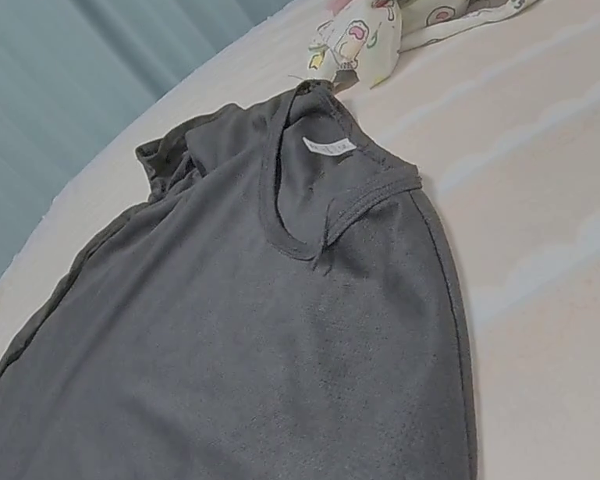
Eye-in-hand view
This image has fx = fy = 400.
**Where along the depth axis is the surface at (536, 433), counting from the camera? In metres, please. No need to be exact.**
0.08 m.

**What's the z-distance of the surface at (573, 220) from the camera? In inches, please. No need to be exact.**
5 in.

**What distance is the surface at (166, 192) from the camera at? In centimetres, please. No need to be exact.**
43 cm.

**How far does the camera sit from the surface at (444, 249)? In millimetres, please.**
146 mm.

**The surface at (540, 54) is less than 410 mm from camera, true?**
Yes.

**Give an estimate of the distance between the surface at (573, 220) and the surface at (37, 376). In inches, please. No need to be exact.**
17 in.

